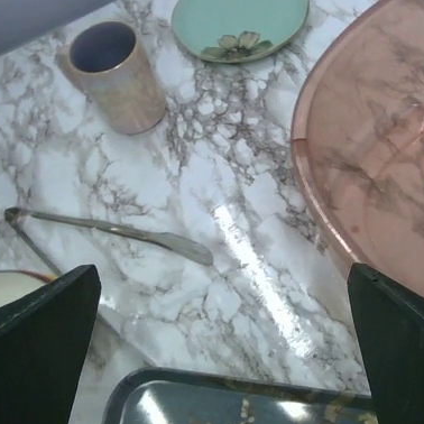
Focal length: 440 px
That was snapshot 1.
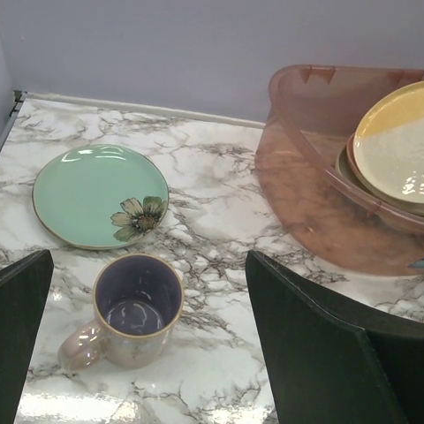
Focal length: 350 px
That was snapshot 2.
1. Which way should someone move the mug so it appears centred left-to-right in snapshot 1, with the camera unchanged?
Right
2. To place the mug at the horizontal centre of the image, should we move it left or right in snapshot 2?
Right
